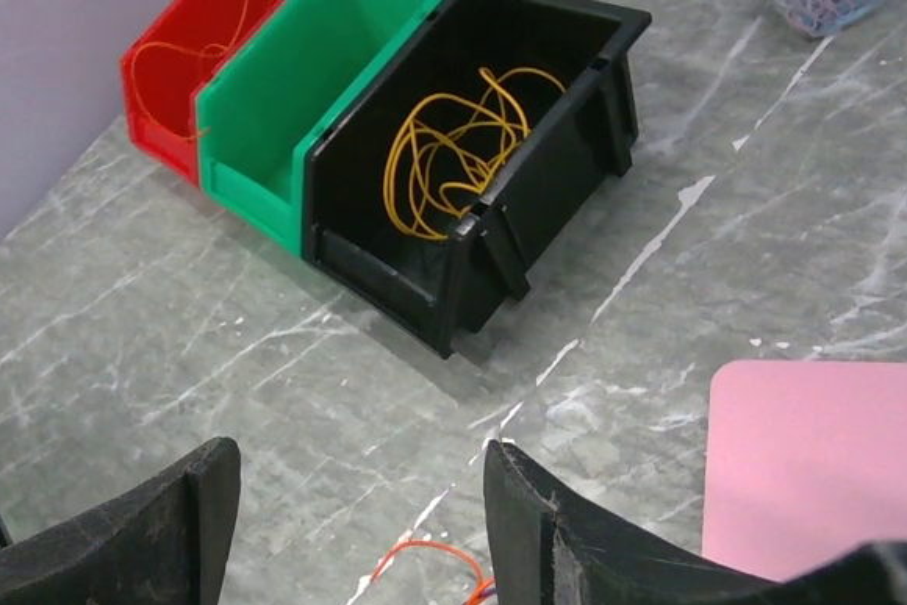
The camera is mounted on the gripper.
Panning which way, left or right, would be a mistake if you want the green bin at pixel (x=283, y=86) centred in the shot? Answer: Right.
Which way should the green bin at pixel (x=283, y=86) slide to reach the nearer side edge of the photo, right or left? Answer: Left.
